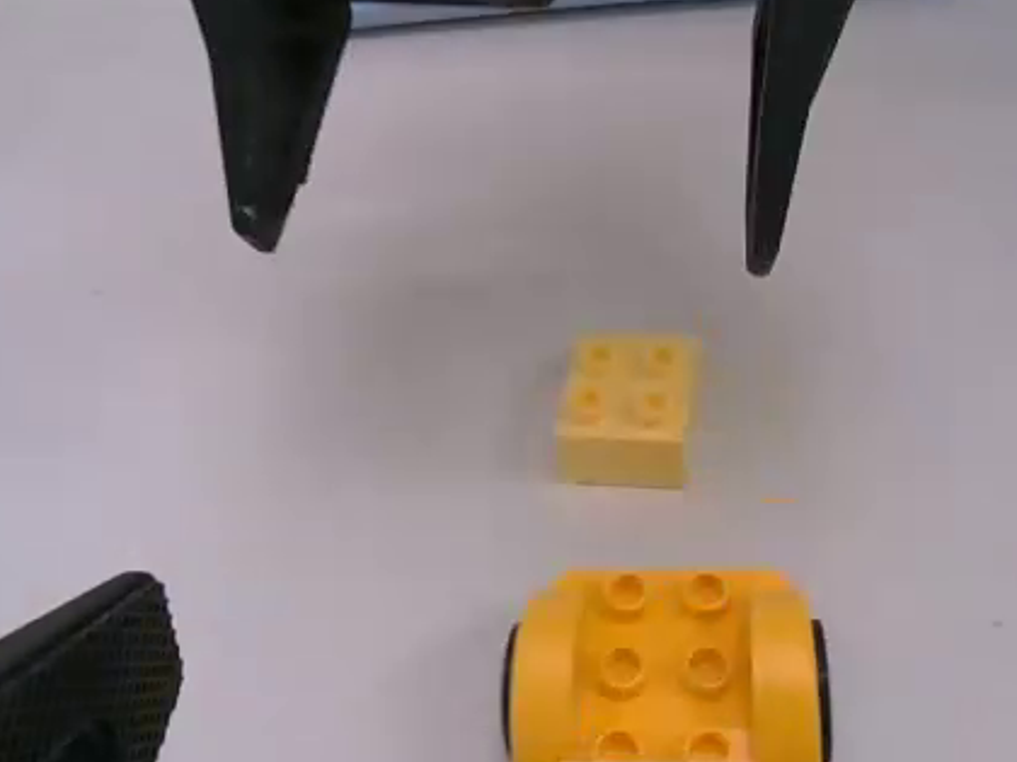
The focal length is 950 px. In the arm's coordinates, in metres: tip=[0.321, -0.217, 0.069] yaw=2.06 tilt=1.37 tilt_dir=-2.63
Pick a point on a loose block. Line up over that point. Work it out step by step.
Loose block: at (628, 412)
Spot straight below the gripper: below the image
Offset right in the image ≈ -0.012 m
Offset up in the image ≈ 0.111 m
Image right, in the arm's axes = (cos(yaw), sin(yaw)) = (cos(2.06), sin(2.06)) = (-0.470, 0.883)
Image up, in the arm's axes = (-sin(yaw), cos(yaw)) = (-0.883, -0.470)
Move = offset right * image right + offset up * image up = -0.012 * (-0.470, 0.883) + 0.111 * (-0.883, -0.470) = (-0.092, -0.063) m
Target = tip + move = (0.321, -0.217) + (-0.092, -0.063) = (0.229, -0.280) m
Distance to move = sqrt((-0.092)^2 + (-0.063)^2) = 0.112 m
Lined up already (within 0.02 m)? 0.112 >= 0.02, so no
